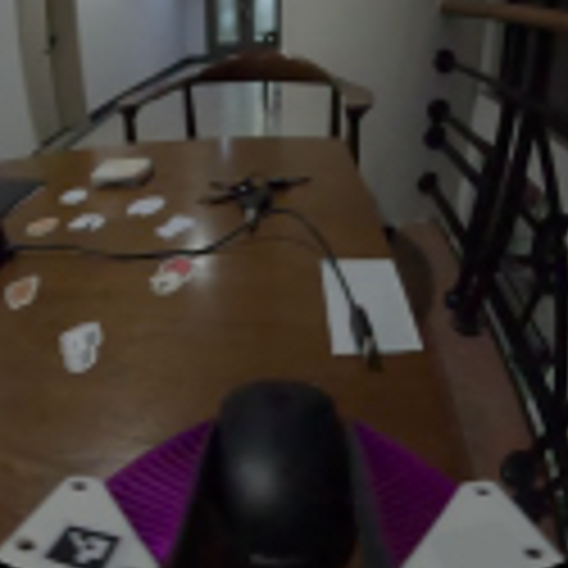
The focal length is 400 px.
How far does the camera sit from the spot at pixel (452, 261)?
1.382 metres
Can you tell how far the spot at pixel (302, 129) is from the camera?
1.628 metres
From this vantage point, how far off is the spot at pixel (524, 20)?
0.579 metres
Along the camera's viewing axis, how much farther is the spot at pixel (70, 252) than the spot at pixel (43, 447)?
0.153 metres
